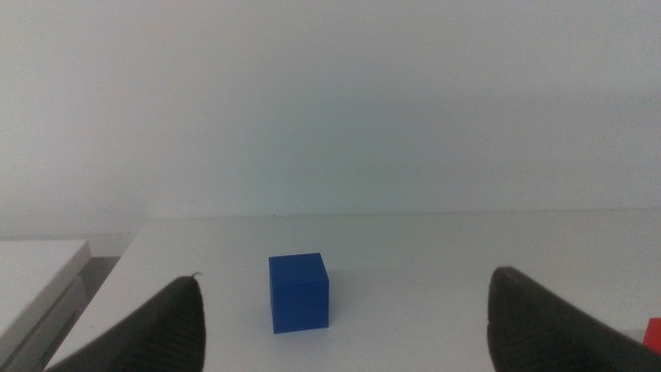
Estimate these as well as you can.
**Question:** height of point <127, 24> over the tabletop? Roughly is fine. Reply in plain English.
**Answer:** Its height is 25 centimeters.

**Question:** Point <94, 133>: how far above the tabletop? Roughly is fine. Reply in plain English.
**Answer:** Its height is 12 centimeters.

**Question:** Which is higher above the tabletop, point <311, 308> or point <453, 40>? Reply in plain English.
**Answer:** It's point <453, 40>.

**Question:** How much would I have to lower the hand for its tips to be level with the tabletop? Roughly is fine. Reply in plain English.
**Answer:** The tips are 21 centimeters up.

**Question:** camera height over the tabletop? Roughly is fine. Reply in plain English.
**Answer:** The camera is at 29 centimeters.

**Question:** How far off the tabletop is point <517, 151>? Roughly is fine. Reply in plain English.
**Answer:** It's 9 centimeters up.

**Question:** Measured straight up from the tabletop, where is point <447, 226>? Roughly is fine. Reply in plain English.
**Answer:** It's 0 centimeters up.

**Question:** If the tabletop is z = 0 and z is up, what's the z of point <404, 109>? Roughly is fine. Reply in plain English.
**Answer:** Its height is 15 centimeters.

